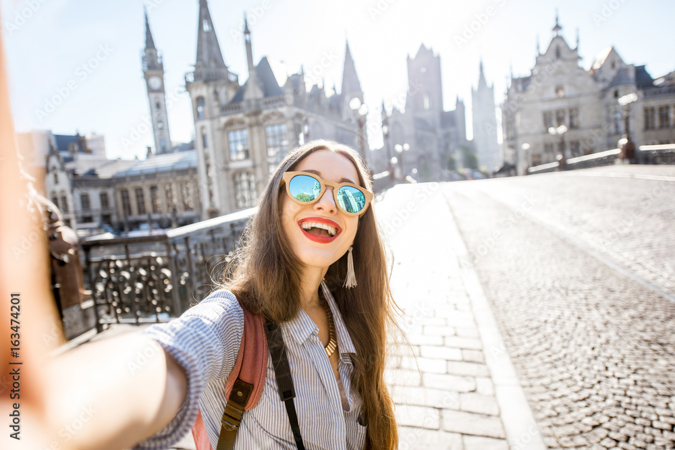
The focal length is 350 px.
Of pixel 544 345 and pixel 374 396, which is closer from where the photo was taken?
pixel 374 396

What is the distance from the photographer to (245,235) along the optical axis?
211cm

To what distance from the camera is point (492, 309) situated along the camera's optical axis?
4.48 m

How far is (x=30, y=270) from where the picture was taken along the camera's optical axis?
120 centimetres

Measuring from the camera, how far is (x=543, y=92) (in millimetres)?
39875

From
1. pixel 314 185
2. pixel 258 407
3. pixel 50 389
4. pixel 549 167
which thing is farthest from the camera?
pixel 549 167

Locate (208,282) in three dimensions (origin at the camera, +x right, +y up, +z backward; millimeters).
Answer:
(-2047, -908, -5508)

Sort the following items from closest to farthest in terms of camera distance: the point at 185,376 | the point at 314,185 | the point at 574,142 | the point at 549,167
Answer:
the point at 185,376, the point at 314,185, the point at 549,167, the point at 574,142

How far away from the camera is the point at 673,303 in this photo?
13.7 ft

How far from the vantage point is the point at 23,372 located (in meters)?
0.60

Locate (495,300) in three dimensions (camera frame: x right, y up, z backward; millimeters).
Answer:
(2166, -1039, -4781)

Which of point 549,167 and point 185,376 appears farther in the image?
point 549,167

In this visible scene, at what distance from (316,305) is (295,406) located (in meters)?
0.50

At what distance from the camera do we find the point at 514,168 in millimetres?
42031

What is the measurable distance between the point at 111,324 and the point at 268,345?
4449 mm

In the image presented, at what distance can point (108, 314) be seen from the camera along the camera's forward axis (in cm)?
471

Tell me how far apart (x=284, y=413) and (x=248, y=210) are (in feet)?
13.2

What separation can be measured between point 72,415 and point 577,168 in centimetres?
3566

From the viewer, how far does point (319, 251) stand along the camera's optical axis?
4.73 feet

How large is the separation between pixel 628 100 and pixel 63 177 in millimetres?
57181

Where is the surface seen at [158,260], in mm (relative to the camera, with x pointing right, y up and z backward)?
(-2707, -540, -5254)

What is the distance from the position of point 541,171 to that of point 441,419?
38.0m

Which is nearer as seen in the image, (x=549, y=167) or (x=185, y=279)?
(x=185, y=279)
